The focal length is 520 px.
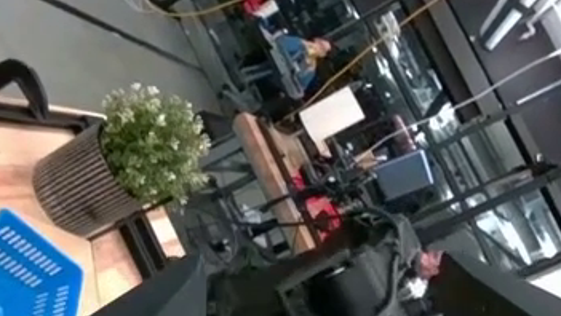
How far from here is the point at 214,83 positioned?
4694 mm

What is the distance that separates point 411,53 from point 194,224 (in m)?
2.707

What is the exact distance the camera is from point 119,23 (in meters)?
3.680

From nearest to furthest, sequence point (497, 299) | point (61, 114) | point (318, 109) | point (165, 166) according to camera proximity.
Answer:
point (497, 299) < point (165, 166) < point (61, 114) < point (318, 109)

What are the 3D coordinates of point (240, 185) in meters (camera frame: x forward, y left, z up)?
(3.146, 0.244, -0.173)

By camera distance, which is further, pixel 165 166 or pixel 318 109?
pixel 318 109

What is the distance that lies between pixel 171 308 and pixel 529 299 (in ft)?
0.184

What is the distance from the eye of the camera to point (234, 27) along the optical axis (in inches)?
182.30

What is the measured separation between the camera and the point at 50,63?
261.2 cm

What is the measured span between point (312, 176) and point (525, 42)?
3.250 m

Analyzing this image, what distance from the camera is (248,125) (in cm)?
219.0

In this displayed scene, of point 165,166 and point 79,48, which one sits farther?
point 79,48

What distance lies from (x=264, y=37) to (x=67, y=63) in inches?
68.78

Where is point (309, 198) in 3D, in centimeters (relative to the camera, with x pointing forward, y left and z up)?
(223.5, -12.3, -17.8)

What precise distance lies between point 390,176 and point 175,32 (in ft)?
7.962

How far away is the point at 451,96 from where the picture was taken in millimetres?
4591

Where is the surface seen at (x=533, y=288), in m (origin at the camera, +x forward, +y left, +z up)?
(0.086, -0.043, -0.022)

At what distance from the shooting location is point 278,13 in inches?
172.94

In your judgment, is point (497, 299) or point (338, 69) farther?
point (338, 69)

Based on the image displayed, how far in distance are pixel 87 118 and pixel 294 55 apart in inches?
128.31

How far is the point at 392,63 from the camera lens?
448.7 cm

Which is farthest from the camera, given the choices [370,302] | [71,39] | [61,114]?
[71,39]

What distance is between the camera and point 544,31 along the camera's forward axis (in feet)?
14.853
